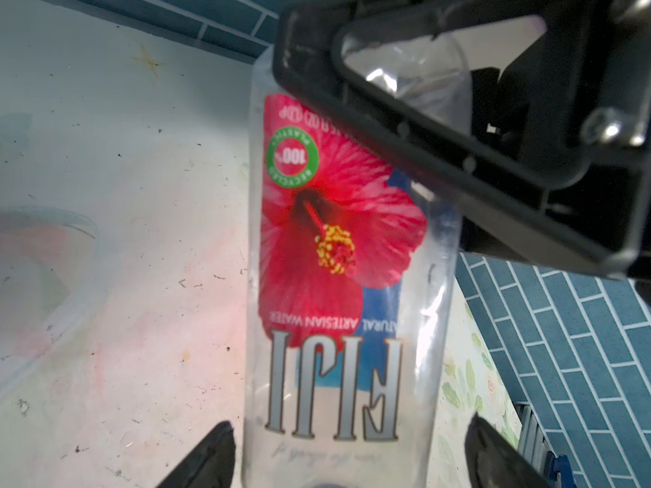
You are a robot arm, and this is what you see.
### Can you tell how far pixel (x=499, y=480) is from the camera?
0.063 meters

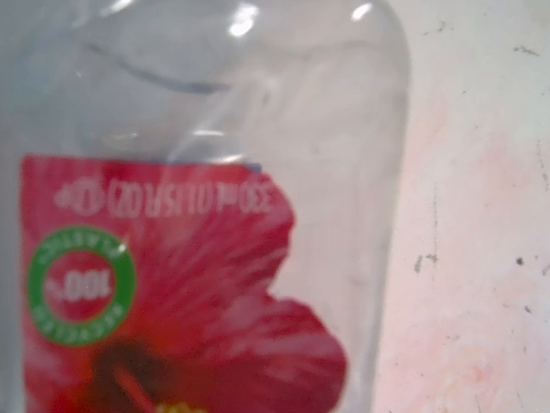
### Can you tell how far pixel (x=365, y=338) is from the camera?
0.137 meters

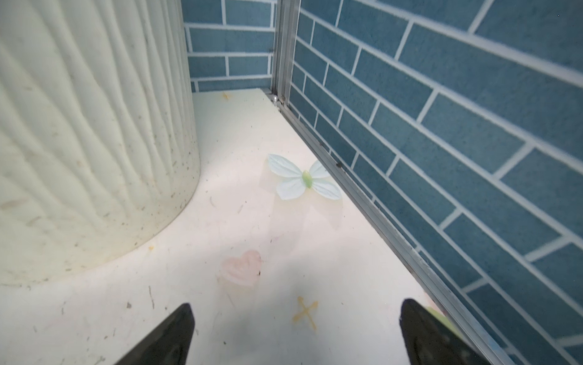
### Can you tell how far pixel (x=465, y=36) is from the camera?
0.206 meters

